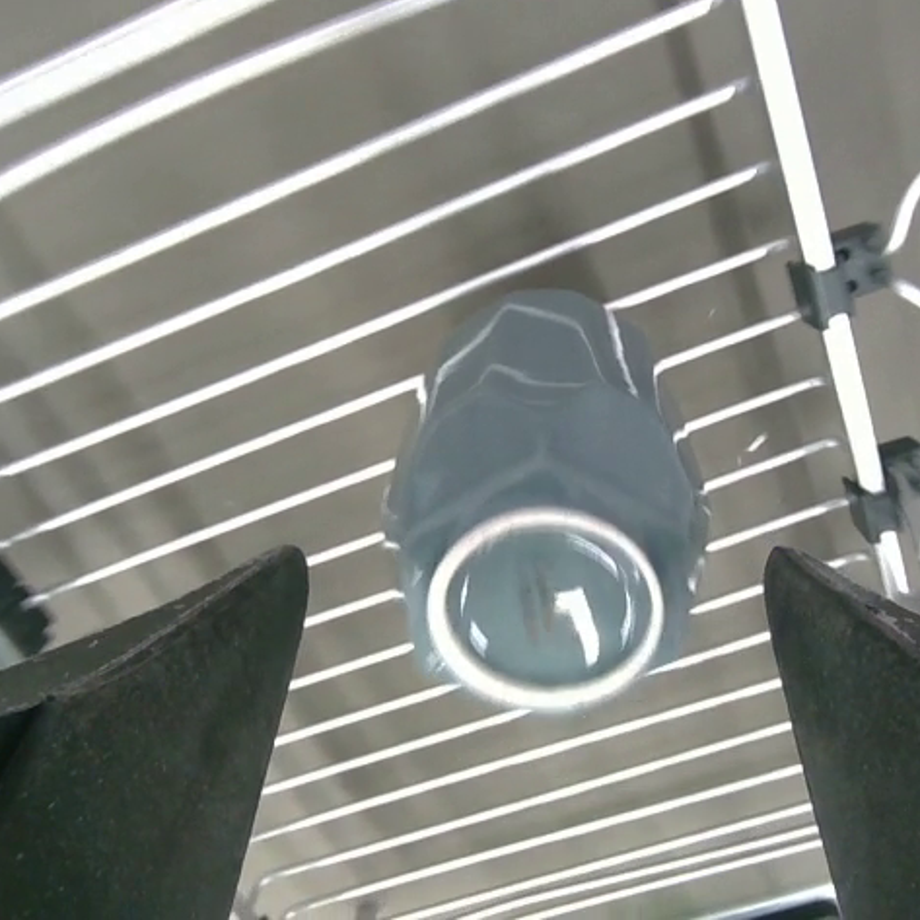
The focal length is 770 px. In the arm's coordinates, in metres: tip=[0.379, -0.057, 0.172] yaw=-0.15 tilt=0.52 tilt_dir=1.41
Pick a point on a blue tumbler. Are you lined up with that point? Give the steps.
Blue tumbler: at (547, 520)
Spot straight below the gripper: (535, 562)
Offset right in the image: about 0.002 m
Offset up in the image: about 0.010 m
Image right, in the arm's axes = (cos(yaw), sin(yaw)) = (cos(-0.15), sin(-0.15)) = (0.989, -0.149)
Image up, in the arm's axes = (-sin(yaw), cos(yaw)) = (0.149, 0.989)
Move = offset right * image right + offset up * image up = 0.002 * (0.989, -0.149) + 0.010 * (0.149, 0.989) = (0.003, 0.010) m
Target = tip + move = (0.379, -0.057) + (0.003, 0.010) = (0.382, -0.047) m
Distance to move = sqrt(0.003^2 + 0.010^2) = 0.010 m
Lined up (within 0.02 m)? 0.010 < 0.02, so yes
